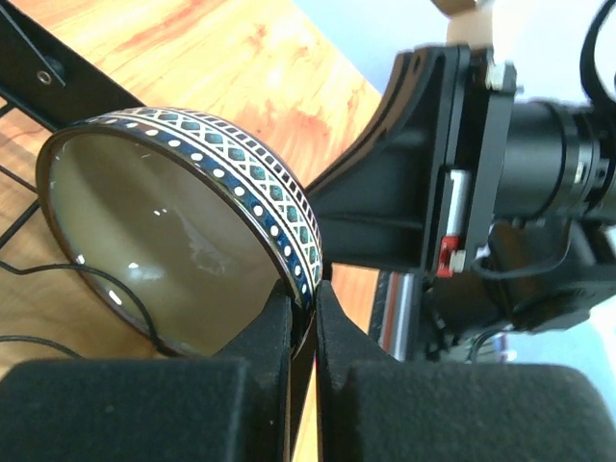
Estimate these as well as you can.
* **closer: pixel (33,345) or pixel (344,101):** pixel (33,345)
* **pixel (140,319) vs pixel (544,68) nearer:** pixel (140,319)
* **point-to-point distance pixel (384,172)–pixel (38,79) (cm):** 15.7
